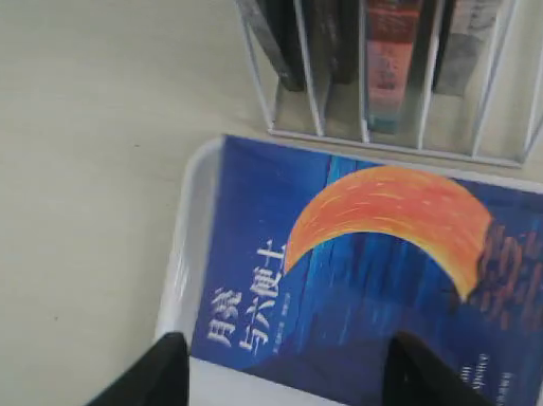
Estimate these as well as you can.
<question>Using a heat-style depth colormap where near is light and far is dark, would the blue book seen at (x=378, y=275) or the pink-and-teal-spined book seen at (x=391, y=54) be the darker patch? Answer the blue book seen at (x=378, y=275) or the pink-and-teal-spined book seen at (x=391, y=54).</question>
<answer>the blue book</answer>
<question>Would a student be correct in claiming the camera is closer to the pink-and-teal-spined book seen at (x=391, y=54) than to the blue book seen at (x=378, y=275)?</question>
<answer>yes</answer>
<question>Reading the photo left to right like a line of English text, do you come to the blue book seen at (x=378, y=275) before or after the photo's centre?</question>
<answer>after</answer>
